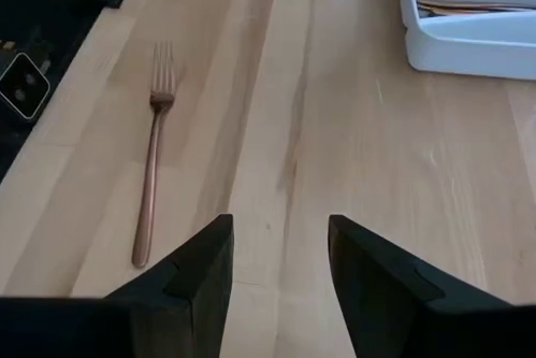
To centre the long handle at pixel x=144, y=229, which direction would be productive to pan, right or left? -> left
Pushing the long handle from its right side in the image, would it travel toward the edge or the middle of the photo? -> the edge
